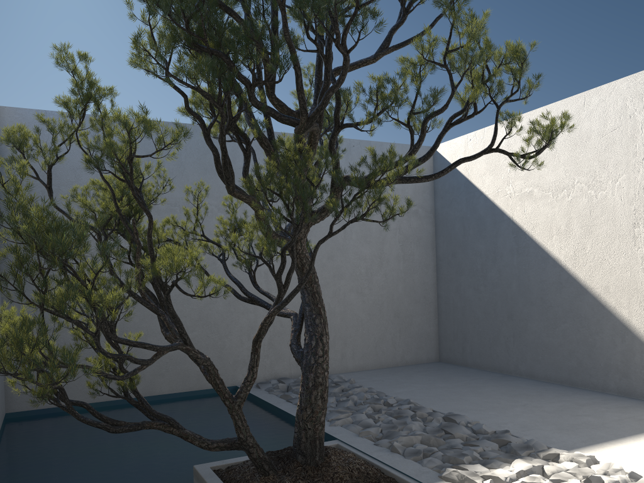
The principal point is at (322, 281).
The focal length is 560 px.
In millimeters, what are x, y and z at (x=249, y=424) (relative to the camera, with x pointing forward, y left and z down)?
(4501, 583, 1157)

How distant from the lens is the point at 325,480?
2940 mm

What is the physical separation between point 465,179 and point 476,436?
366 centimetres

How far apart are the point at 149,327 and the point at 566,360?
4.10 m

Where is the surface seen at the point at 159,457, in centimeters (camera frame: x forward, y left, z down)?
(373, 109, 118)

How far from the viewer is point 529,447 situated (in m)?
3.44

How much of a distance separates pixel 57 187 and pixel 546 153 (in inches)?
186

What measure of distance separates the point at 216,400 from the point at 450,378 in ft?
8.10

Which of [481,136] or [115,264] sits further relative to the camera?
[481,136]

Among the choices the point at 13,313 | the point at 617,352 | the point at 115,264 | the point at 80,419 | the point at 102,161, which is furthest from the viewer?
the point at 617,352

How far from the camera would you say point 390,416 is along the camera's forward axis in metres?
4.44

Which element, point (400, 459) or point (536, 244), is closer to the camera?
point (400, 459)

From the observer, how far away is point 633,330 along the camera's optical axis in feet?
15.6

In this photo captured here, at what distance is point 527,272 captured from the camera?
5.78m

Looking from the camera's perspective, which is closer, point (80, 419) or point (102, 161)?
point (102, 161)

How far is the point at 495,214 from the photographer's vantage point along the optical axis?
20.2 feet

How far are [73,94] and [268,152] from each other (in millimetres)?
976

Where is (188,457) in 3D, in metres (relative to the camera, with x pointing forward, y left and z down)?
(3.71, 0.89, 1.17)

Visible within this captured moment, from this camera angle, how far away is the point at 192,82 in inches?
81.1

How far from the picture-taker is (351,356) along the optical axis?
21.5 feet

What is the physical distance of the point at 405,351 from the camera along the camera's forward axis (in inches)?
272

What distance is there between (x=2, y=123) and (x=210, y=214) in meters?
2.03

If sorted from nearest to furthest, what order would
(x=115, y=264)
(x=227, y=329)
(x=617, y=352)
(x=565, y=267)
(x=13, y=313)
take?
(x=115, y=264) → (x=13, y=313) → (x=617, y=352) → (x=565, y=267) → (x=227, y=329)
